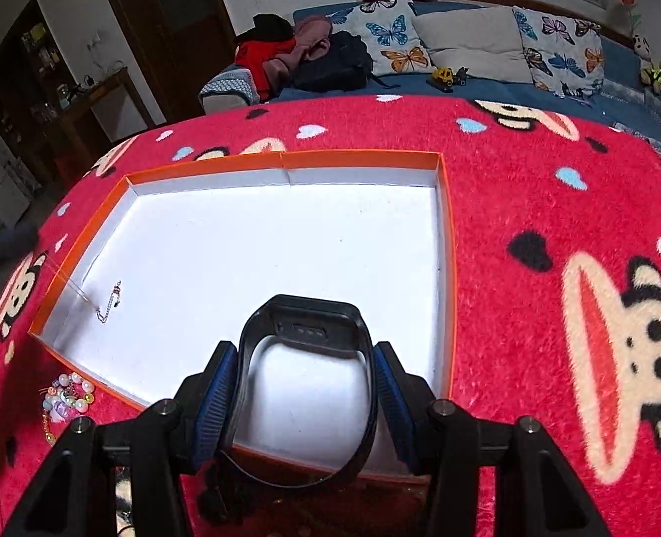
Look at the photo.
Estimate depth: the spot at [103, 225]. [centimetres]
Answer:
23.4 cm
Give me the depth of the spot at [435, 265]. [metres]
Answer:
0.168 m
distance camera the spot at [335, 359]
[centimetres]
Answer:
14.6 cm
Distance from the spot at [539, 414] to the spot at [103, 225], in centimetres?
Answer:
36.7 cm
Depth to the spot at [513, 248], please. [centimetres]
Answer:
16.9 cm
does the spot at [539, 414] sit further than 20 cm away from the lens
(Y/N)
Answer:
N
